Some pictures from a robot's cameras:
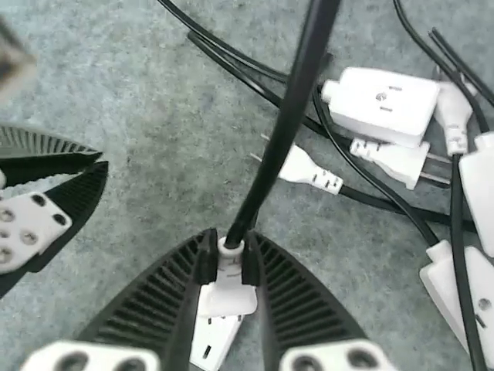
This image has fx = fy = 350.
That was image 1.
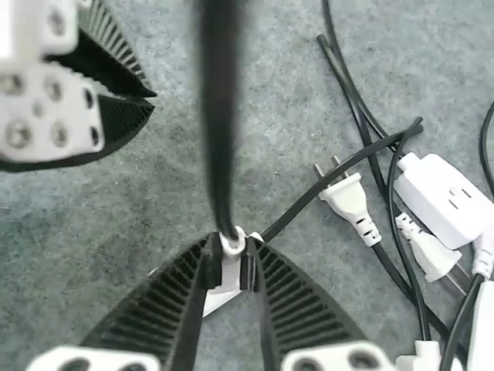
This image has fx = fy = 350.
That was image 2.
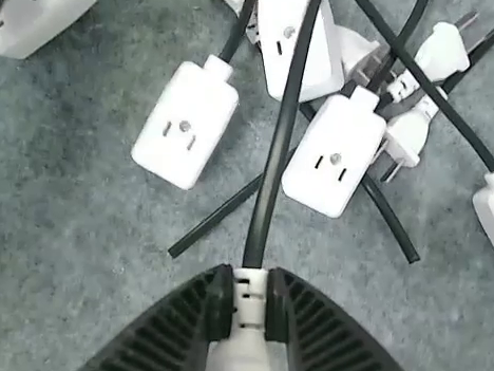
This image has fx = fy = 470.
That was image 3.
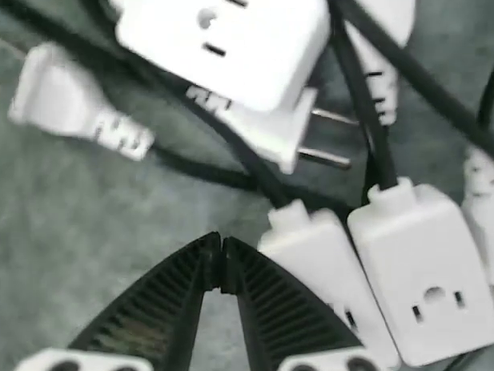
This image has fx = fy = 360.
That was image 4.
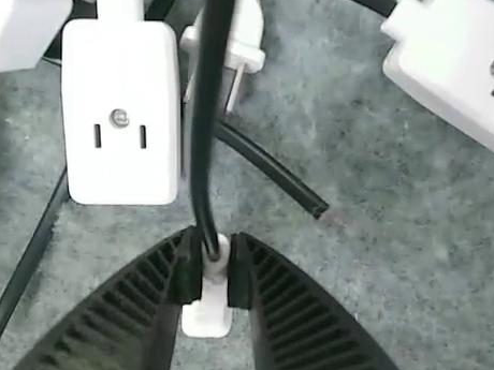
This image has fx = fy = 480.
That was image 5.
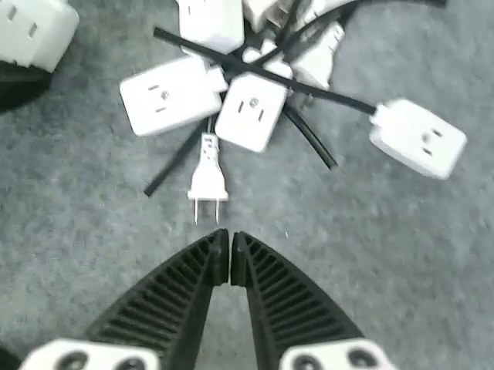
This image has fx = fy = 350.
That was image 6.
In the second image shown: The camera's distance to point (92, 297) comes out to 0.166 m.
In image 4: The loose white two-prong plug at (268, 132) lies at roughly 0.106 m from the camera.
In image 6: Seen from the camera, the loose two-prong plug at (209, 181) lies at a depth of 0.205 m.
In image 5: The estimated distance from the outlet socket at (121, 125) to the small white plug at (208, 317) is 0.057 m.
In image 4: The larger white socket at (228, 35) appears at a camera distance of 0.087 m.
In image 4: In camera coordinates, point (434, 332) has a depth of 0.107 m.
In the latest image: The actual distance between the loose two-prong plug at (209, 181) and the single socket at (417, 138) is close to 0.126 m.
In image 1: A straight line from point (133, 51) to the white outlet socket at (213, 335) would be 0.184 m long.
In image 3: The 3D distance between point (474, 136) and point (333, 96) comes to 0.076 m.
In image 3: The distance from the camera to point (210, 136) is 0.212 m.
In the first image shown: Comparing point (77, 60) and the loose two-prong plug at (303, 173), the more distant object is point (77, 60).
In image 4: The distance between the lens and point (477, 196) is 0.105 m.
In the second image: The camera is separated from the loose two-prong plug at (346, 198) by 0.191 m.
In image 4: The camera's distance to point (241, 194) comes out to 0.124 m.
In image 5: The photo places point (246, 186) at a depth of 0.158 m.
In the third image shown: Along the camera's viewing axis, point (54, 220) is 0.236 m out.
